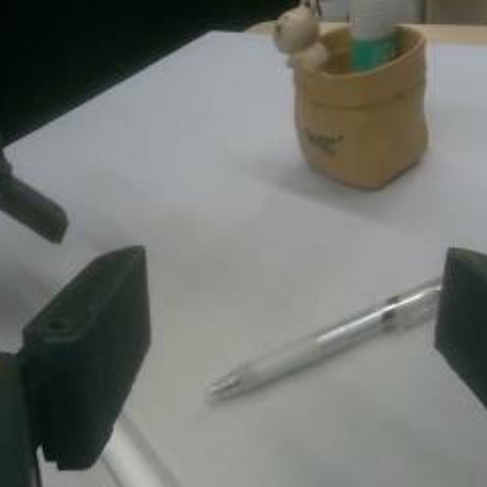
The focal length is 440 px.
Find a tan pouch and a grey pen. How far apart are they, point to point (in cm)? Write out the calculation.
Tan pouch: at (360, 110), depth ≈ 24.2 cm
Grey pen: at (406, 309), depth ≈ 20.0 cm
Difference in the image plane ≈ 10.3 cm
Depth difference = 24.2 − 20.0 = 4.2 cm
Distance = √(difference in the image plane² + depth difference²) = √(10.3² + 4.2²) = 11.1 cm
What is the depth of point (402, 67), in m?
0.230
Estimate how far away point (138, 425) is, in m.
0.198
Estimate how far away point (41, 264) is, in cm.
31.0
